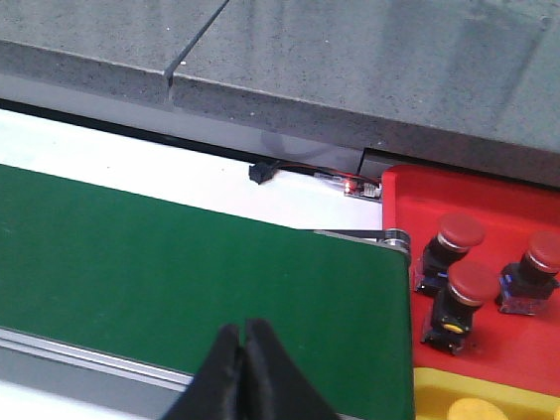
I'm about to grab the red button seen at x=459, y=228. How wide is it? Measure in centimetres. 3.6 cm
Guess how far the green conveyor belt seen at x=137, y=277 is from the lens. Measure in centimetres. 35.0 cm
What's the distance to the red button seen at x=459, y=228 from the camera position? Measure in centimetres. 40.7 cm
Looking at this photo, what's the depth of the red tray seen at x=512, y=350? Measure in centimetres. 41.4 cm
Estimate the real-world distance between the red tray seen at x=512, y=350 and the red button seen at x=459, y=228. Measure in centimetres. 11.3 cm
